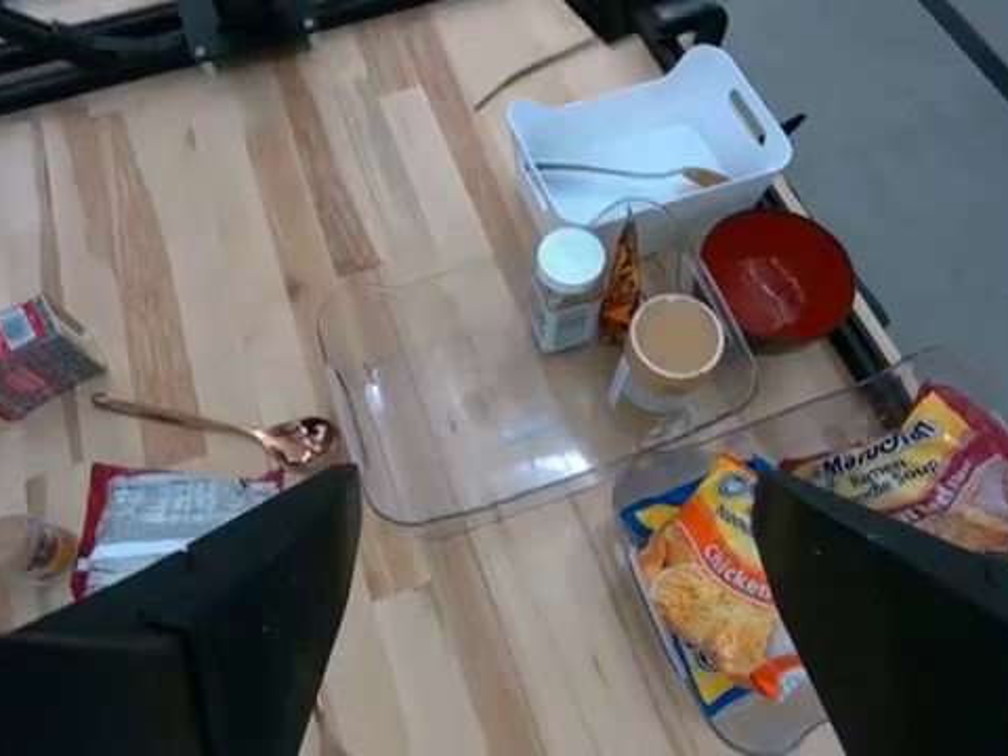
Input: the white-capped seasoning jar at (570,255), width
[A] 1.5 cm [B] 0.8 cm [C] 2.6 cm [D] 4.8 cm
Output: [D] 4.8 cm
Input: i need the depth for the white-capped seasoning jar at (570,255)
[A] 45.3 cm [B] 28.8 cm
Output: [A] 45.3 cm
